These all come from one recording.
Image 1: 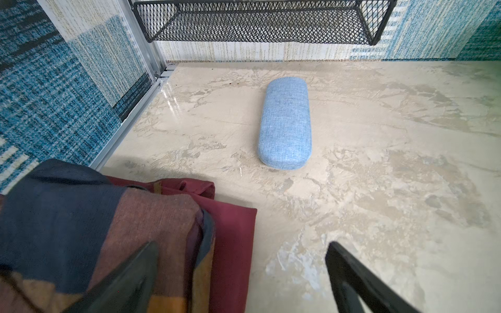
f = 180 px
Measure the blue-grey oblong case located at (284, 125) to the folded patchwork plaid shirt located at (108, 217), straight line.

approx. 17.8cm

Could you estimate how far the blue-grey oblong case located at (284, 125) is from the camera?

approx. 20.6cm

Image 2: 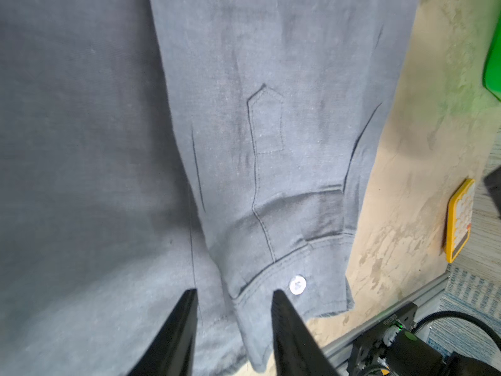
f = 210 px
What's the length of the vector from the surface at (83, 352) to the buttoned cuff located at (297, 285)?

approx. 12.8cm

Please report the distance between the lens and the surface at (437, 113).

approx. 28.2cm

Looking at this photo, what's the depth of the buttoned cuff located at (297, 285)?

approx. 14.6cm

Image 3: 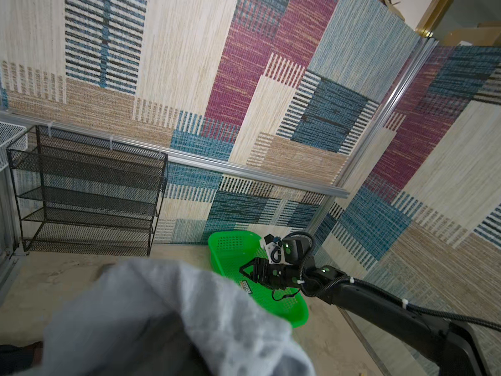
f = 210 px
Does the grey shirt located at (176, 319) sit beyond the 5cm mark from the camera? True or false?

true

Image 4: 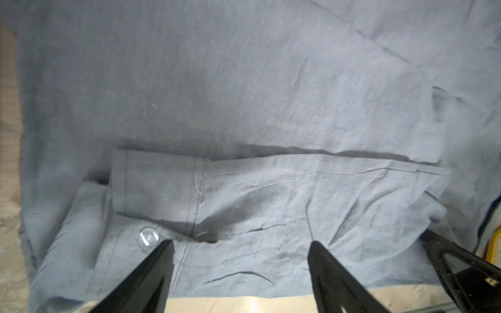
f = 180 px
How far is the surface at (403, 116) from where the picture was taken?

approx. 16.8cm

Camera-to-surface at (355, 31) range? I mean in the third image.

approx. 67.6cm

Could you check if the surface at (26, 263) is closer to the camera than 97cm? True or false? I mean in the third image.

true

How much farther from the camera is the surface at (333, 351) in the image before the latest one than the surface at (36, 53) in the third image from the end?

70.4cm

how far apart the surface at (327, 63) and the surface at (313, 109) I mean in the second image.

approx. 2.5cm

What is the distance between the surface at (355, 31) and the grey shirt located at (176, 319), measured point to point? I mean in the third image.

approx. 84.7cm

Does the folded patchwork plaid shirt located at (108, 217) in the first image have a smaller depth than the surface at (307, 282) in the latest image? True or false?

true

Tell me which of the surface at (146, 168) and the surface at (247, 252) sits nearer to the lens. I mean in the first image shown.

the surface at (247, 252)

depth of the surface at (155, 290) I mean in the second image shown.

approx. 12.1cm

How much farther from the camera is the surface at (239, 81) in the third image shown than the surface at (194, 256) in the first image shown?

50.2cm

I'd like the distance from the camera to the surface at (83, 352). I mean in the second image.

approx. 10.7cm

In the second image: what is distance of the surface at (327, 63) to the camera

approx. 12.8cm

